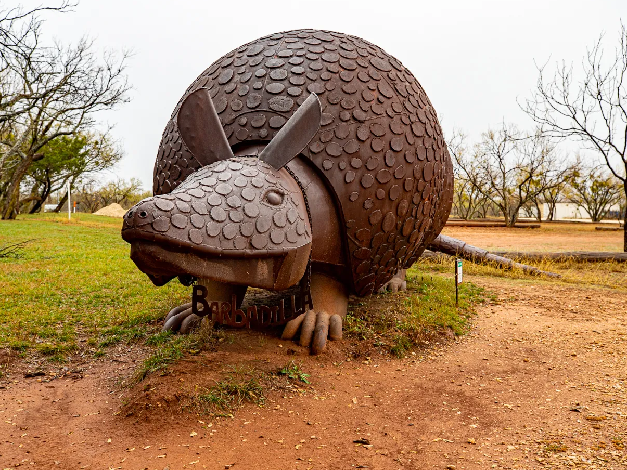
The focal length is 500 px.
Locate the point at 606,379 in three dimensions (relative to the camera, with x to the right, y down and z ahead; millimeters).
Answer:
(1876, 925, 3242)

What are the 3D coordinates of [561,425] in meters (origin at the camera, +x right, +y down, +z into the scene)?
(1.27, 0.97, 2.58)

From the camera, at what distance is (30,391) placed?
2.85 meters

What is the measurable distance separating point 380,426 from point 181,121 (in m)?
1.92

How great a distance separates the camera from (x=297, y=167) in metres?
3.05

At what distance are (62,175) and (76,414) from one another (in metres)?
25.9

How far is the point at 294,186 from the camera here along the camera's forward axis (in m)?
2.84

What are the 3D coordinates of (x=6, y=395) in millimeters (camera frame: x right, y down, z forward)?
(-1710, 897, 2766)

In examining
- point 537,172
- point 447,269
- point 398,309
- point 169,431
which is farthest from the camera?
point 537,172

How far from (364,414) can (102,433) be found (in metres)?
1.30

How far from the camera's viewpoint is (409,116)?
11.2 ft

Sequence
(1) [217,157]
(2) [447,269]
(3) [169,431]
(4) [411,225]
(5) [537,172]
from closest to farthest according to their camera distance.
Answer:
(3) [169,431], (1) [217,157], (4) [411,225], (2) [447,269], (5) [537,172]

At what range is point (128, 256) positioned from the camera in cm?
870

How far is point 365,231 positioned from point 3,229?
12486mm

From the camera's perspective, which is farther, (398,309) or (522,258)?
(522,258)

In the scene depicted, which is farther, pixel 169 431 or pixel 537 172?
pixel 537 172

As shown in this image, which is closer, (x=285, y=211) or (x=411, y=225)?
(x=285, y=211)

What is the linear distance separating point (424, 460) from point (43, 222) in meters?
17.3

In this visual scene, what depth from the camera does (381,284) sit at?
3831 millimetres

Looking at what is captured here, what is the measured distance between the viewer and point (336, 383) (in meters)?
2.98

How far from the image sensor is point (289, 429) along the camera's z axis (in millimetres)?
2429

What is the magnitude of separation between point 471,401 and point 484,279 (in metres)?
4.29

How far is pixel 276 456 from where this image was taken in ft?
7.20
